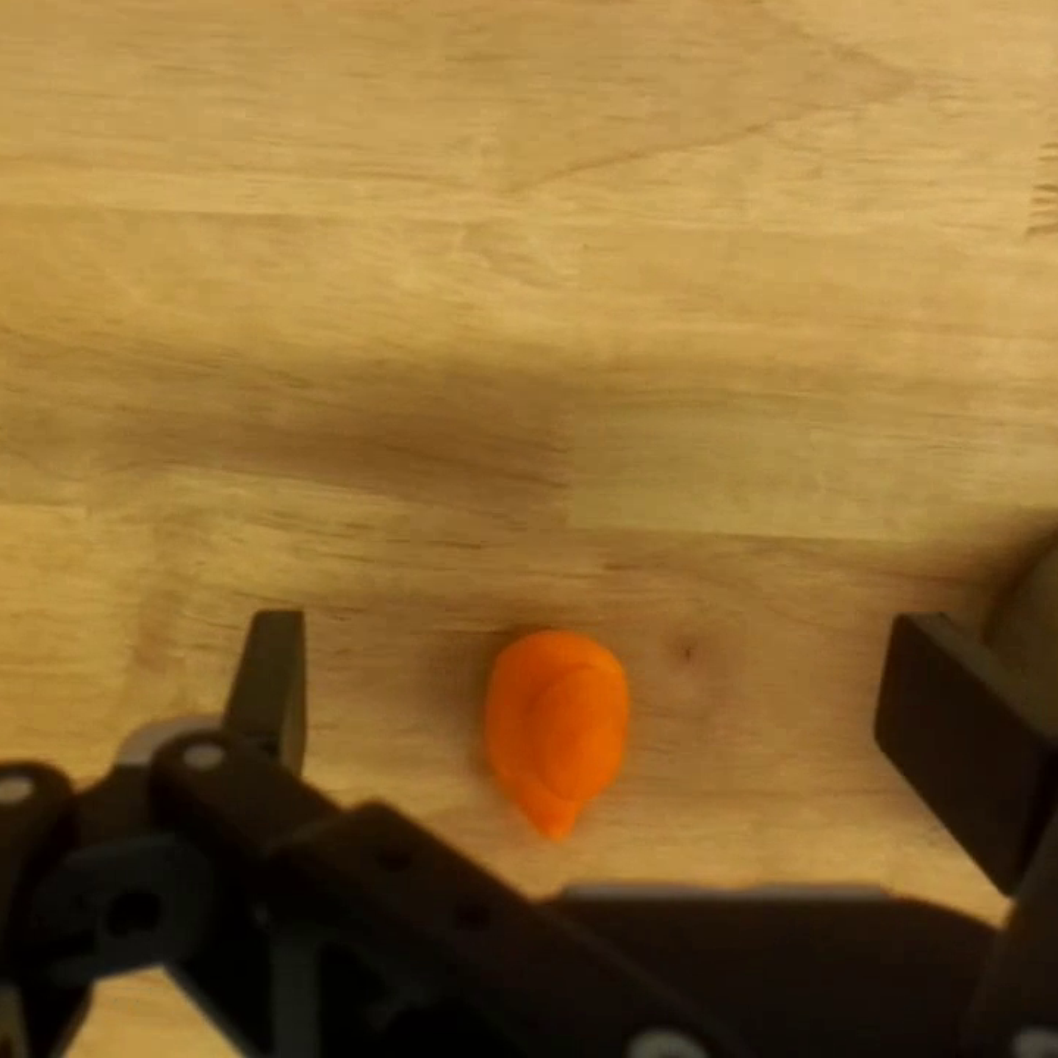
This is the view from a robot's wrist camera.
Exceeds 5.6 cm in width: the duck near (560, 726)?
No.
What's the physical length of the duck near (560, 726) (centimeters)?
About 5.3 cm.
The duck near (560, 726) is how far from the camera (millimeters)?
About 266 mm.
